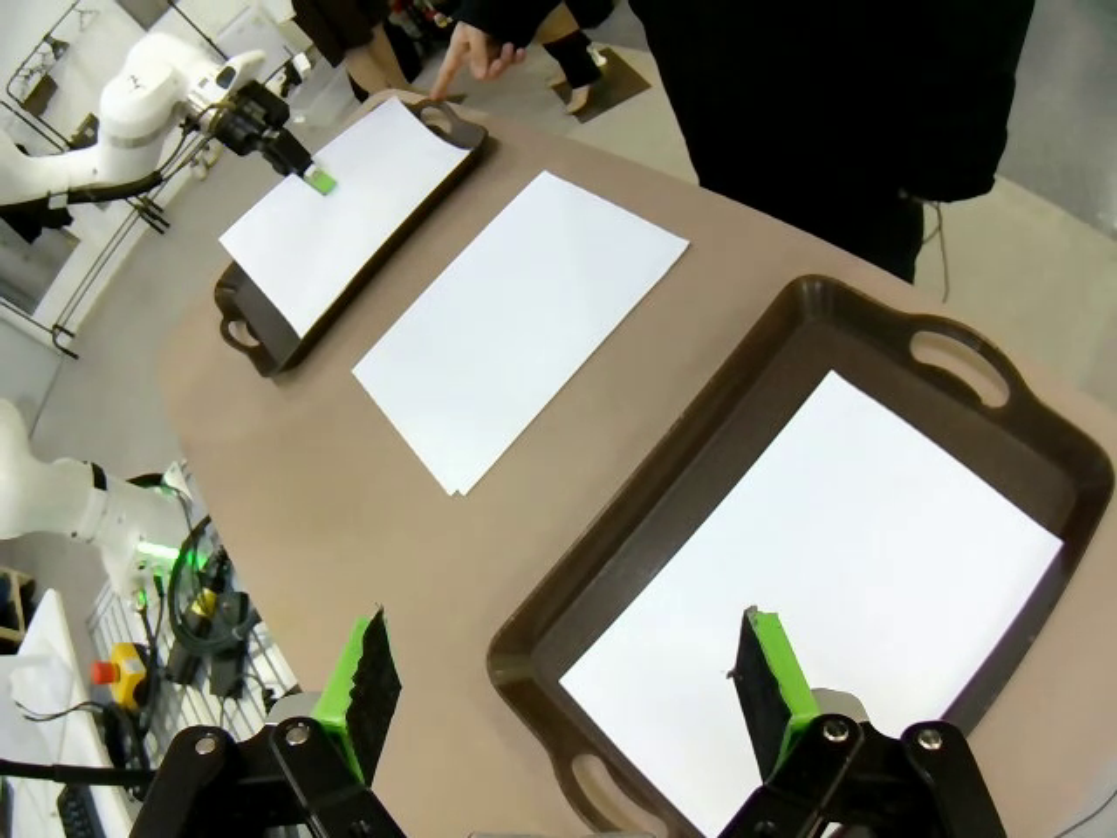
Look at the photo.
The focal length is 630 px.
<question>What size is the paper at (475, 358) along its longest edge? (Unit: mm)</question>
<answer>301</answer>
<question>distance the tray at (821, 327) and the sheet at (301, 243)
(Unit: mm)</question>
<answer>676</answer>
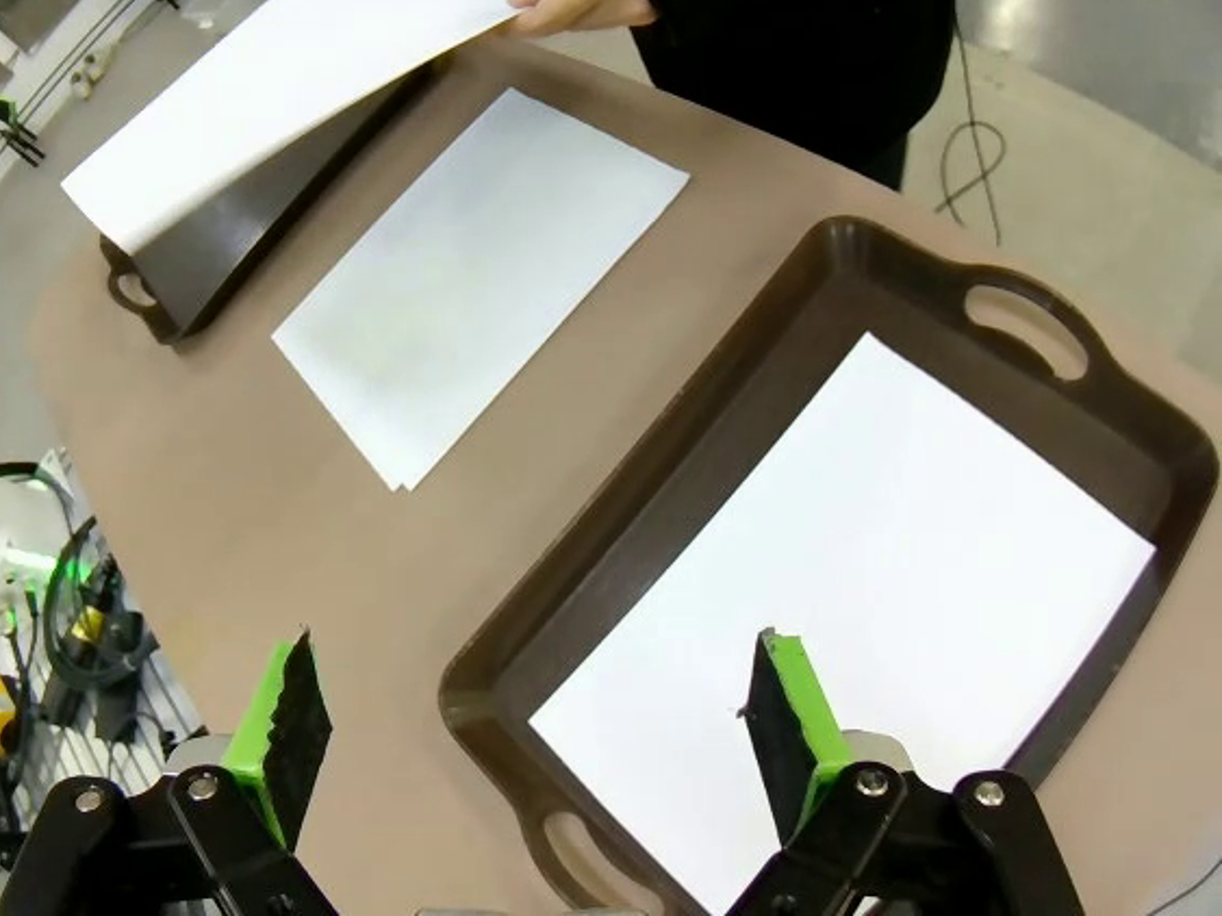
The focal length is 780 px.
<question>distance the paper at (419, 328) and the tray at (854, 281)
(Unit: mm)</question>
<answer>309</answer>
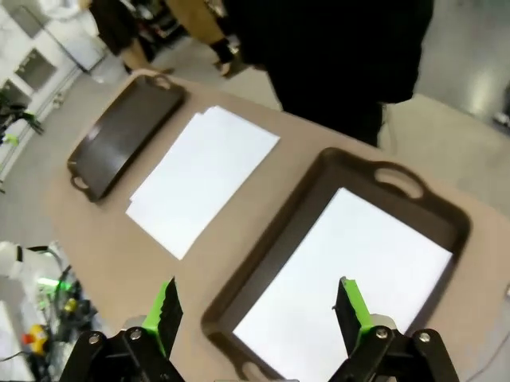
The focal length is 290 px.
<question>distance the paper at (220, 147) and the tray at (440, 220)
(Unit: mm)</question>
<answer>450</answer>
